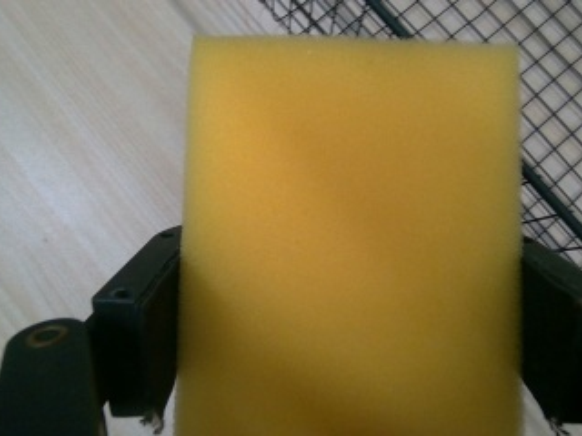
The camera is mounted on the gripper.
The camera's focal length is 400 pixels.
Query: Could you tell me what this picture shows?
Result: A yellow sponge is held between two black gripper fingers above a pale wood-grain surface, with a dark wire mesh object in the upper right.
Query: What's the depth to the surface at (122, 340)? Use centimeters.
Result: 6.4 centimeters from the camera.
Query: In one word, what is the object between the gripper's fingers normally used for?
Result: Cleaning
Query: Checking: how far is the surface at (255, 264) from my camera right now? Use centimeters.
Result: It's 7.3 centimeters away.
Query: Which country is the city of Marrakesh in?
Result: Morocco
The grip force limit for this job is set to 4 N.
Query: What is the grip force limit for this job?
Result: The grip force limit is 4 N.
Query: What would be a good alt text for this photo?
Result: A black gripper holds a yellow sponge near a wire mesh object.
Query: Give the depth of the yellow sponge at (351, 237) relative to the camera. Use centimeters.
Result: It's roughly 7.2 centimeters from the lens.
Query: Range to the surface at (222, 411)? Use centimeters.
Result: Roughly 7.4 centimeters.
